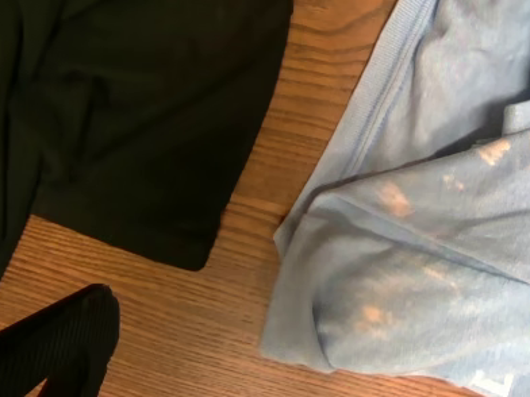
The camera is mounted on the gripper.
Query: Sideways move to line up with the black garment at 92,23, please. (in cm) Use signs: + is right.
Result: -12.6
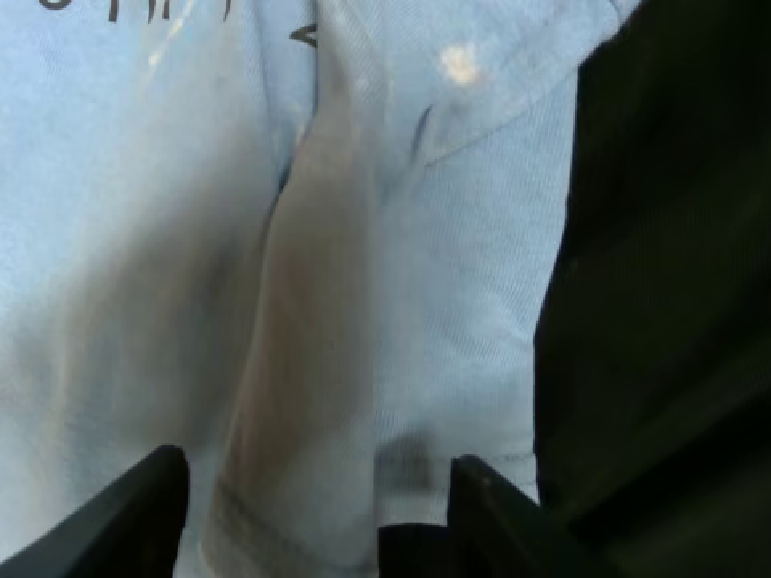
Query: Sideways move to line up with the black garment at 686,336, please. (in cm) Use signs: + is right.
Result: 8.6
